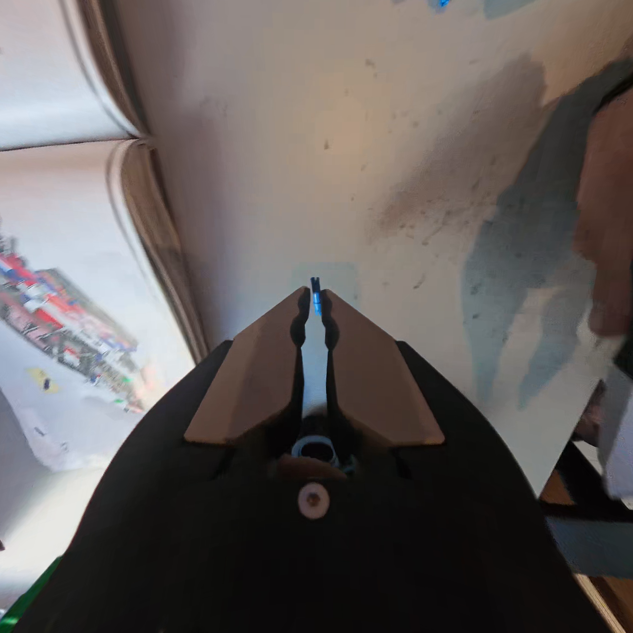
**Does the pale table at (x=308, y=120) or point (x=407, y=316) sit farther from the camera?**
Probably point (x=407, y=316).

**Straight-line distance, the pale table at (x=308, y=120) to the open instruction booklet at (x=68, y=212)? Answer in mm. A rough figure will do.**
Around 138 mm.

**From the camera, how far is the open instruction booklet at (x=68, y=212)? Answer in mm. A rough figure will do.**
It's about 139 mm away.

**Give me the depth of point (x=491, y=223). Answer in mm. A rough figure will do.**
The depth is 163 mm.

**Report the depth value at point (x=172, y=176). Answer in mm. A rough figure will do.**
Its depth is about 165 mm.

